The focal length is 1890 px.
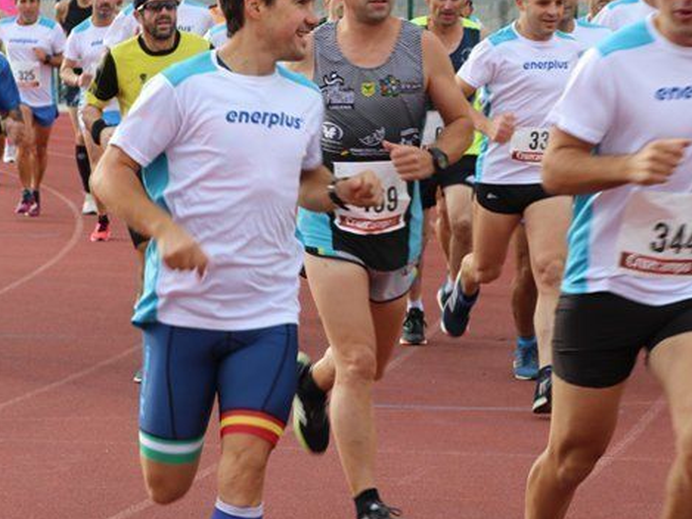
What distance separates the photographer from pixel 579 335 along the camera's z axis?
16.9 ft

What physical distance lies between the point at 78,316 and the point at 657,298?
24.3 feet

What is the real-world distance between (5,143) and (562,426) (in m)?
15.5

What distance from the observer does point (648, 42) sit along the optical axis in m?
5.08

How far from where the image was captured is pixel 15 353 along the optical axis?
1070 centimetres

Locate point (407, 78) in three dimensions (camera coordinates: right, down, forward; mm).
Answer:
(226, -661, 6910)

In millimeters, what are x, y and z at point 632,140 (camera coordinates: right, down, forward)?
(764, -317, 5058)

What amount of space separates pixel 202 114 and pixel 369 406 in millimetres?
1712

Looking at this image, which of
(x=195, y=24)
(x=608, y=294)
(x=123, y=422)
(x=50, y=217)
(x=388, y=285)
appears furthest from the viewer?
(x=50, y=217)

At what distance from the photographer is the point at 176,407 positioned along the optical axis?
525 centimetres

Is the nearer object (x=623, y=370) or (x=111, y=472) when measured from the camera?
(x=623, y=370)

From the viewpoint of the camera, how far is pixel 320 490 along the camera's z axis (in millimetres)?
7385

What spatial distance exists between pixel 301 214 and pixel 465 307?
3530 mm

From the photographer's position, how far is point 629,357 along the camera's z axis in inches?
202

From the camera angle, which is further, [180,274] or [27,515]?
[27,515]

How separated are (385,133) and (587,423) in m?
2.07

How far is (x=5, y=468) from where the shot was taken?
7.80 meters

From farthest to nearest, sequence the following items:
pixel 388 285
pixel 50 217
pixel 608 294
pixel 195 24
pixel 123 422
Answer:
pixel 50 217 > pixel 195 24 > pixel 123 422 > pixel 388 285 > pixel 608 294

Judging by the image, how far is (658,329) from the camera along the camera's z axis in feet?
16.7

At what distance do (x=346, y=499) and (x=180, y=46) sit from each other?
3.86 metres

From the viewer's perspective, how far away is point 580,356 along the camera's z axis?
5.13m

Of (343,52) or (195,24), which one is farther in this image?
(195,24)

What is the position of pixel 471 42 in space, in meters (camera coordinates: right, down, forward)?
(0.69, -1.21, 10.47)
